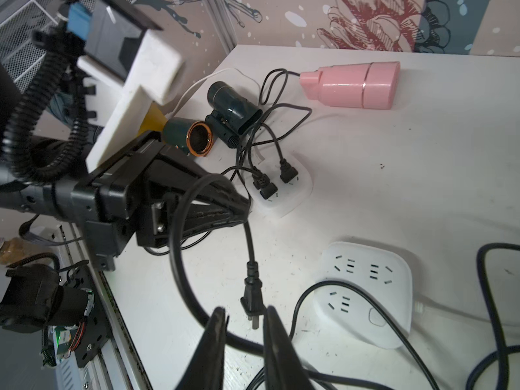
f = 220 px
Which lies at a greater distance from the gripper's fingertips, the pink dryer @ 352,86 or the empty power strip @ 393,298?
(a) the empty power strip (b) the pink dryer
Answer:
b
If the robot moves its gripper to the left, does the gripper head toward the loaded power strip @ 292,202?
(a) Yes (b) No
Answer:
b
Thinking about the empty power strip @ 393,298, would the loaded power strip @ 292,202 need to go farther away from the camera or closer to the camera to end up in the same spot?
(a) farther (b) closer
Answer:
b
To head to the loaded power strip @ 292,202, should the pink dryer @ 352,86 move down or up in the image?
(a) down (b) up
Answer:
a
